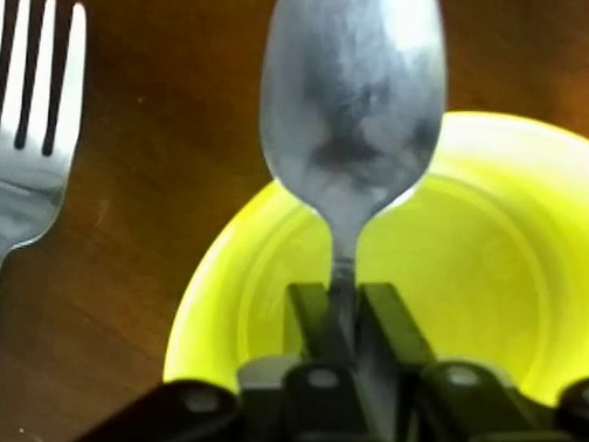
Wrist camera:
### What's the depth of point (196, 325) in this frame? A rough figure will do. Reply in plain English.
The estimated depth of point (196, 325) from the camera is 19cm.

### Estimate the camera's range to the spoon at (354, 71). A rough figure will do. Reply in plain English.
From where the picture was taken, the spoon at (354, 71) is about 15cm away.

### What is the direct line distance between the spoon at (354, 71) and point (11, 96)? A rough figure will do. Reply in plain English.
The distance of the spoon at (354, 71) from point (11, 96) is about 10cm.

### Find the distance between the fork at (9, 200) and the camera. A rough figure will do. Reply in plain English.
The image puts the fork at (9, 200) at a depth of 21cm.

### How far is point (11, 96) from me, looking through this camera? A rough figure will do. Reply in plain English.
Along the camera's viewing axis, point (11, 96) is 21cm out.

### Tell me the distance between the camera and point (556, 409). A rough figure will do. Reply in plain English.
Looking through the camera, point (556, 409) is about 13cm away.

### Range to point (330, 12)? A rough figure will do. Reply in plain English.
Point (330, 12) has a depth from the camera of 15cm.

